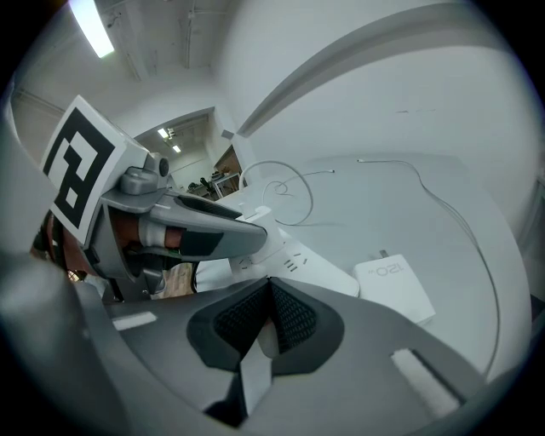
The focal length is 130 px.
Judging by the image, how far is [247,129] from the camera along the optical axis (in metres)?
2.149

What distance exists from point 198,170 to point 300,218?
6.340 metres

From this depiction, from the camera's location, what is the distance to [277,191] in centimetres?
49.7

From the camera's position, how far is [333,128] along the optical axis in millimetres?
868

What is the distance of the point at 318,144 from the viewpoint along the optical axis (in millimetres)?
1081

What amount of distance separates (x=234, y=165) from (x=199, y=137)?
9.135 ft

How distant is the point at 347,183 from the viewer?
342 mm

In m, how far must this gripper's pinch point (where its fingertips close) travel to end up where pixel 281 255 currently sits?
0.046

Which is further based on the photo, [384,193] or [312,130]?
[312,130]

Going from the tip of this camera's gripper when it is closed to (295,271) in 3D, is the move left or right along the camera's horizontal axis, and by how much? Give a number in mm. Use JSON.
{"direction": "right", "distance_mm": 31}

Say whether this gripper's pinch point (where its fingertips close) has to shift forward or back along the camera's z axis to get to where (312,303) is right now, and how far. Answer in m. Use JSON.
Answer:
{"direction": "back", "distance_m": 0.043}

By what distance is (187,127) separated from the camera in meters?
3.776

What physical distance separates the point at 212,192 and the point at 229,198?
18.397 feet

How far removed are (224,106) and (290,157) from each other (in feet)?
6.640

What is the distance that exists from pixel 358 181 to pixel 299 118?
1.173 m

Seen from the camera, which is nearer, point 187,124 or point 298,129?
point 298,129

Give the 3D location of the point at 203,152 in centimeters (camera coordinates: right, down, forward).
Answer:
(-311.0, -289.7, 505.2)

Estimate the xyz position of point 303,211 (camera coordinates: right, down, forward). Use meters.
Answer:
(0.070, -0.010, 0.285)

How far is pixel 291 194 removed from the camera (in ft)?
1.327

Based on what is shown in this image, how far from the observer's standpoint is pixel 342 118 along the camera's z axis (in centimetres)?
75.9

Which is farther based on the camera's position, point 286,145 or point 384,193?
point 286,145

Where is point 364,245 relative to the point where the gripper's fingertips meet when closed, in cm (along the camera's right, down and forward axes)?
(13.0, -1.3, 4.1)

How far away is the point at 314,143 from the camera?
1.107m

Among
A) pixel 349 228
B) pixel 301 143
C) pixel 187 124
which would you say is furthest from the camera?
pixel 187 124

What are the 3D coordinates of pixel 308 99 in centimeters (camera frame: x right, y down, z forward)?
(32.2, -104.7, 89.1)

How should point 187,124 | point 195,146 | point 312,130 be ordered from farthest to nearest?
point 195,146, point 187,124, point 312,130

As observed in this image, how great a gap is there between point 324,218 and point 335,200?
0.078m
